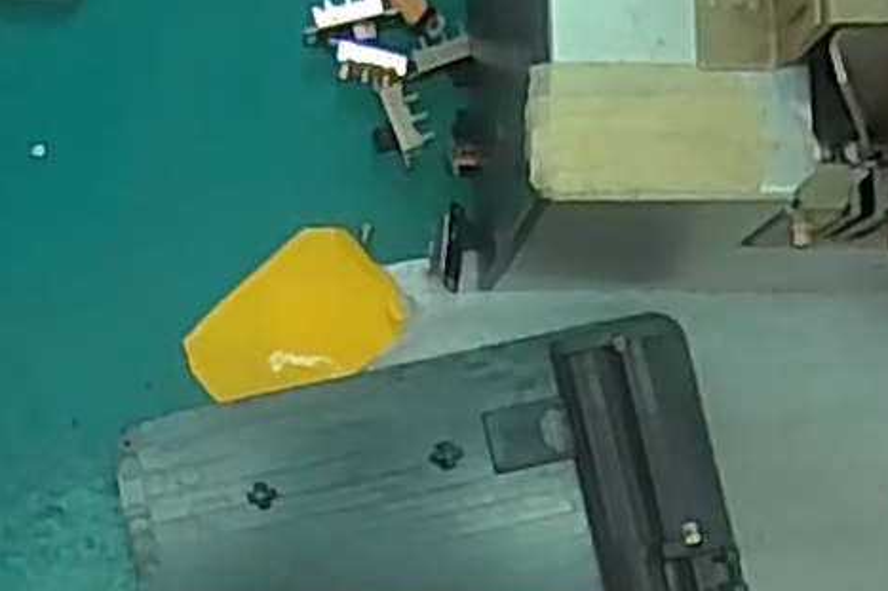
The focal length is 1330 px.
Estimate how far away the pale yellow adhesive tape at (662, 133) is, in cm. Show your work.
Endpoints: (525, 136), (768, 136)
True size ≈ 4.3 cm
Size in the image = 768 − 525 = 243 px
Depth = focal length × true size / size in the image = 1330 × 4.3 / 243 = 23.5 cm
